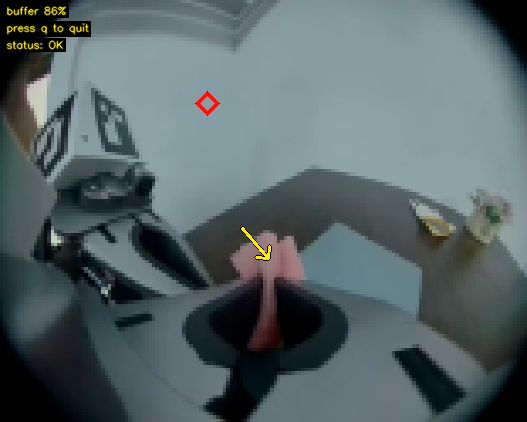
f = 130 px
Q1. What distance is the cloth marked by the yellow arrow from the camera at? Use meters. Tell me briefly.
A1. It's 0.117 metres away.

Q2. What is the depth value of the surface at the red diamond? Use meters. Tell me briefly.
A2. It's 0.621 metres away.

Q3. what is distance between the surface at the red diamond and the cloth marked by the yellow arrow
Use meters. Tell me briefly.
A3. Straight line: 0.926 metres.

